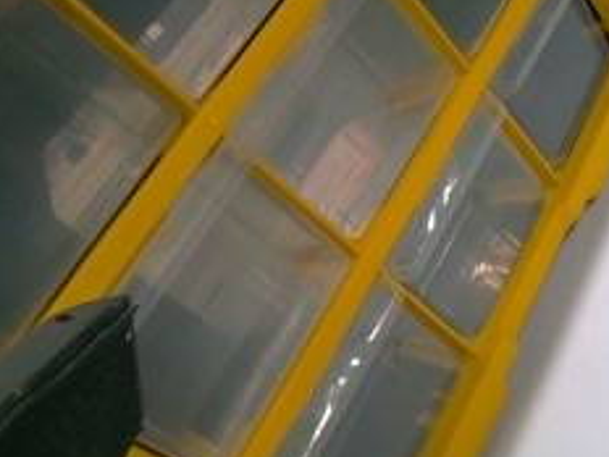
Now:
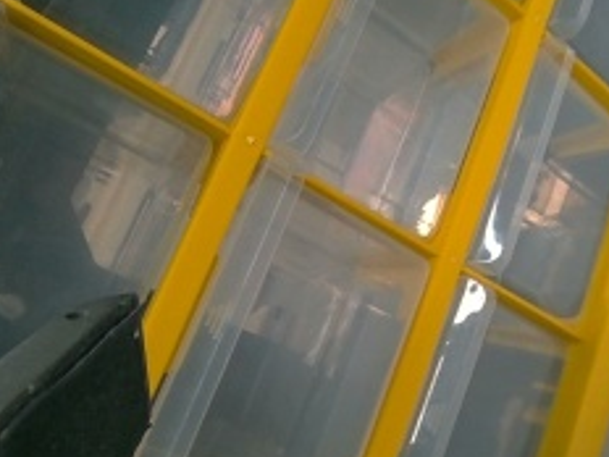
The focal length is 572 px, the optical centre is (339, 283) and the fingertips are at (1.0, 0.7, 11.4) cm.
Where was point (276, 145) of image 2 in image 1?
[235, 130]
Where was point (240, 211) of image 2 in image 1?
[190, 182]
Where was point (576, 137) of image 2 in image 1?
[504, 187]
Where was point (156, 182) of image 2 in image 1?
[123, 146]
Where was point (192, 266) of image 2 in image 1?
[137, 224]
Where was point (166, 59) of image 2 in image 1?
[164, 53]
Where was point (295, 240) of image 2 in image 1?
[236, 220]
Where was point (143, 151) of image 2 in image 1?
[118, 116]
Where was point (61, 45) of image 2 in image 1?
[67, 8]
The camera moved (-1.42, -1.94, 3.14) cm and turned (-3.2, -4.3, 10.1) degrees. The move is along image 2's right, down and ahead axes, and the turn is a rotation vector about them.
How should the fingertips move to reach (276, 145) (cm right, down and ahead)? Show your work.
Same point in image 1: (235, 130)
Lens distortion: small
Without the rotation = (235, 130) rotated by (3.2, 4.3, -10.1) degrees = (249, 115)
Parallax in y = 115 - 145 = -30 px
Pixels from centre = 115 - 283 = -168 px
Depth = (focal length · move down - pixels from centre · move ahead) / parallax = (572 · (-1.94) - (-168) · 3.14) / (-30) = (-1109.68 - (-527.52)) / (-30) = -582.16 / (-30) = 19.4 cm
Right of the camera = (x - centre x) · depth / focal length = (276 - 339) · 19.4 / 572 = -2.1 cm
Down from the camera = (y - centre y) · depth / focal length = (145 - 283) · 19.4 / 572 = -4.7 cm
From the fingertips = (right, down, depth) - fingertips = (-2.1, -4.7, 19.4) - (1.0, 0.7, 11.4) = (-3.1, -5.4, 8.0) cm
Between the fingers? no
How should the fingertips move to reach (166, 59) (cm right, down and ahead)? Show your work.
Same point in image 1: (164, 53)
Lens distortion: small
Without the rotation = (164, 53) rotated by (3.2, 4.3, -10.1) degrees = (166, 52)
Parallax in y = 52 - 59 = -7 px, too small to triangulate
Depth ≈ 18.7 cm
Right of the camera = (x - centre x) · depth / focal length = (166 - 339) · 18.7 / 572 = -5.7 cm
Down from the camera = (y - centre y) · depth / focal length = (59 - 283) · 18.7 / 572 = -7.3 cm
From the fingertips = (right, down, depth) - fingertips = (-5.7, -7.3, 18.7) - (1.0, 0.7, 11.4) = (-6.7, -8.0, 7.3) cm
Between the fingers? no
